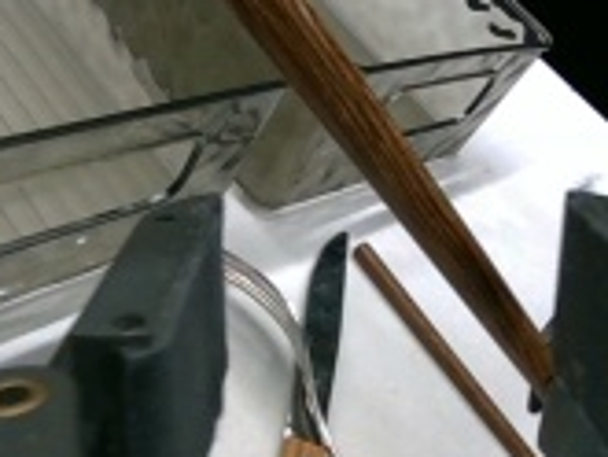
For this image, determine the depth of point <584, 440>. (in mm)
Roughly 129 millimeters from the viewpoint.
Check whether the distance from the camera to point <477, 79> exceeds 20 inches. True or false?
false
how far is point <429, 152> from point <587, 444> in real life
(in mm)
roughly 265 millimeters
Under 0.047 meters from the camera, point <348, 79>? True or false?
false
